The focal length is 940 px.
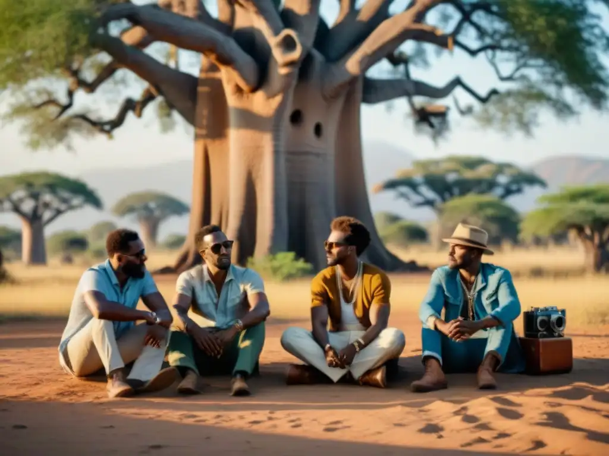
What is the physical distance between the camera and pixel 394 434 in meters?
4.34

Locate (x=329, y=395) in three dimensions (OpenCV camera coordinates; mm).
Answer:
(142, 964, 5367)

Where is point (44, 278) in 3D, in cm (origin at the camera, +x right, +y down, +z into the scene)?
(-511, 100, 1844)

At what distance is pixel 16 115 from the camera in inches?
748

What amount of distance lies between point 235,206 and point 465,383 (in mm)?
10020

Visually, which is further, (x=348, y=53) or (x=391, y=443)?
(x=348, y=53)

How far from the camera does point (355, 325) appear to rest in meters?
5.82

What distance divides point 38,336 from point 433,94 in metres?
11.5

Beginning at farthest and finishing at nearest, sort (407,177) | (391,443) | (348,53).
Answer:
(407,177) > (348,53) > (391,443)

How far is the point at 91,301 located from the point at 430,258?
2321 cm

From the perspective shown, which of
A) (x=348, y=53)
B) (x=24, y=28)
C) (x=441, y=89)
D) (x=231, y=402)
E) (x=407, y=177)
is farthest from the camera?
(x=407, y=177)

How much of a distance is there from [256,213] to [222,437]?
11.2 m

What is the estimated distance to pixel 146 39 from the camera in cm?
1562

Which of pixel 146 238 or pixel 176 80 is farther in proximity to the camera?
pixel 146 238

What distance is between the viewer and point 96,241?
51281mm

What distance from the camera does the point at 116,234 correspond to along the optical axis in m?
5.62

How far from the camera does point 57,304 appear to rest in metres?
12.1

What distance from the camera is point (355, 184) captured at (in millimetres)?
17406

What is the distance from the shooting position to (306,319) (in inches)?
393

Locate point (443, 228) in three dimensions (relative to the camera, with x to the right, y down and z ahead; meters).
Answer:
(5.43, 0.01, 36.44)

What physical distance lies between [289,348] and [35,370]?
1.91m

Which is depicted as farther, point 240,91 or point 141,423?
point 240,91

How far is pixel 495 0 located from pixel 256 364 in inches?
493
